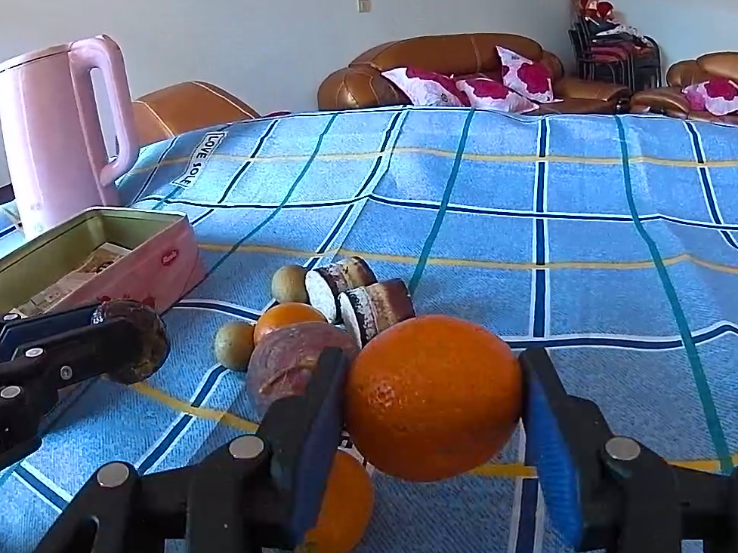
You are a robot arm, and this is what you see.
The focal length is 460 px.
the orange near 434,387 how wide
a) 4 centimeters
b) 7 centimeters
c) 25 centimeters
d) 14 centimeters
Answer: a
